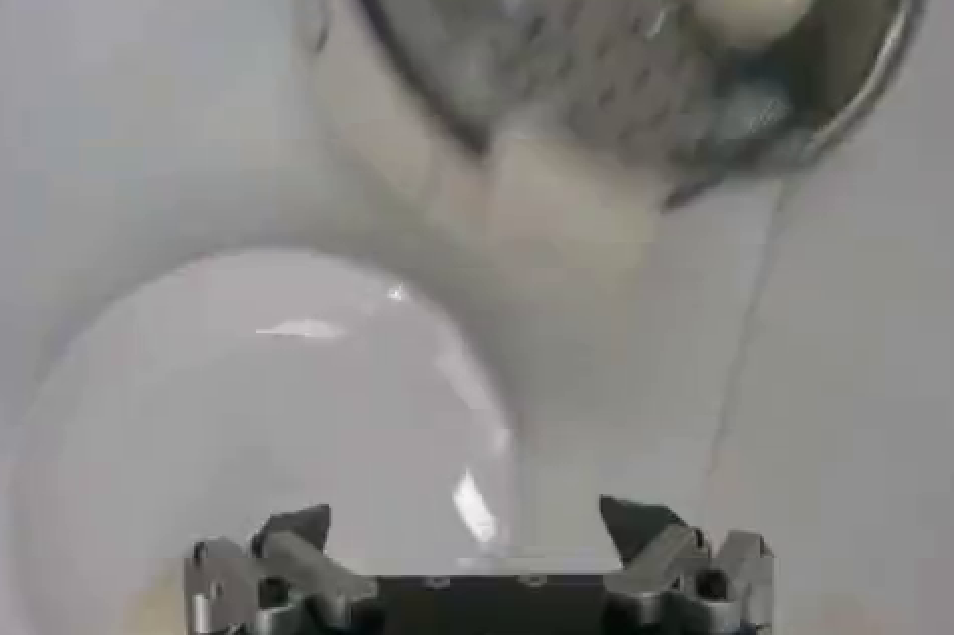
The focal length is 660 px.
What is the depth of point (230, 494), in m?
0.416
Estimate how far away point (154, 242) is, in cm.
39.8
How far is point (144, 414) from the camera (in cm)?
39.2
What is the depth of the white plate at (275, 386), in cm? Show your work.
Physical size ≈ 29.9 cm
Edges: (20, 586), (462, 342)
Size in the image = √((462 − 20)² + (586 − 342)²) = 505 px
Depth = focal length × physical size ÷ size in the image = 660 × 29.9 ÷ 505 = 39.1 cm
